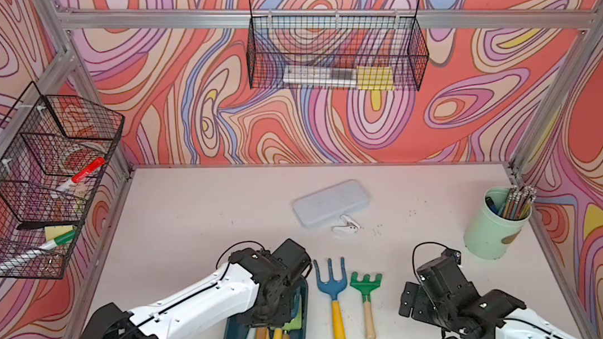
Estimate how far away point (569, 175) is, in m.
1.04
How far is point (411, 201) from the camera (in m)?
1.15
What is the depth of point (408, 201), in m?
1.15
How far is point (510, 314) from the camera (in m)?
0.58
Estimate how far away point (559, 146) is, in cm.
108.1
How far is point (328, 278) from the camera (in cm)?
99.5
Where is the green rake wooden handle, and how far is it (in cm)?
(366, 286), 97.4 cm
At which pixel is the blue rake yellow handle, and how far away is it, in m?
(335, 288), 0.972 m
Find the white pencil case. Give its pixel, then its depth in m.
(325, 204), 1.121 m
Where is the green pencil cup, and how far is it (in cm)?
(495, 223), 92.7 cm
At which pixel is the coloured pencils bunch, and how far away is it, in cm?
(520, 198), 91.4 cm
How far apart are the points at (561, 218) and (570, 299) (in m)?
0.21
